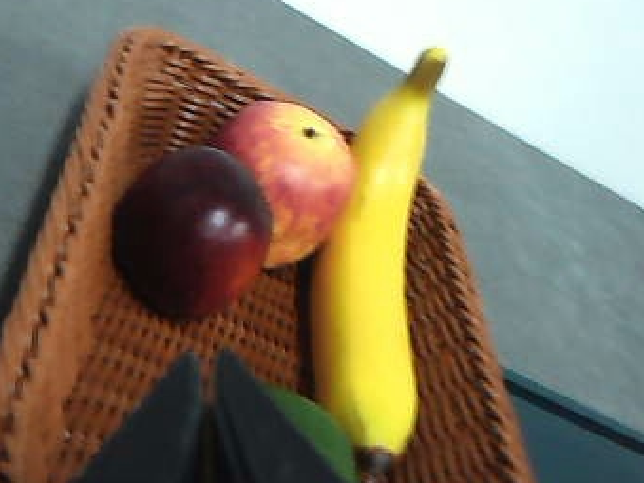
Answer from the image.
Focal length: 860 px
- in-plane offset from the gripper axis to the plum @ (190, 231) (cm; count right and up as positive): [-1, -6]
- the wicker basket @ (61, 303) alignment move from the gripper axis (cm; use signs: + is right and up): [-4, -5]
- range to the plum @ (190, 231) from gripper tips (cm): 20
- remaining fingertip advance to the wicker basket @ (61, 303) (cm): 12
